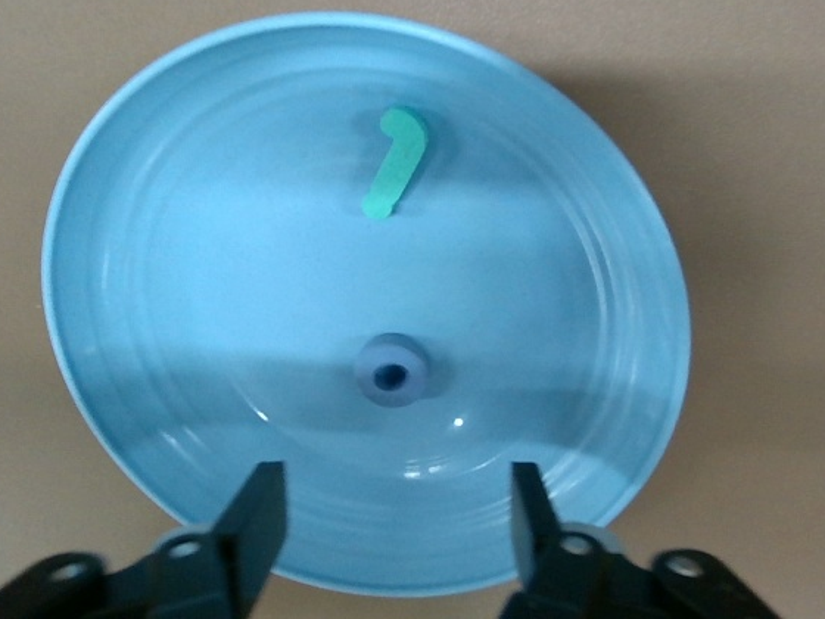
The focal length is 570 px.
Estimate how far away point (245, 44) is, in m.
0.147
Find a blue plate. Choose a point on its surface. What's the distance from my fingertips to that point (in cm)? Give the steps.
Where the fingertips would meet: at (397, 487), depth ≈ 16.4 cm
Blue plate: at (178, 295), depth ≈ 19.0 cm
Ahead = object depth − fingertip depth = 19.0 − 16.4 = 2.6 cm
Right of the fingertips ≈ -7.5 cm
Down from the fingertips ≈ -5.4 cm
Straight-line distance = √(ahead² + right² + down²) = √(2.6² + (-7.5)² + (-5.4)²) = 9.6 cm
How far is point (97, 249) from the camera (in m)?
0.178
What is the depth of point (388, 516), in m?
0.213
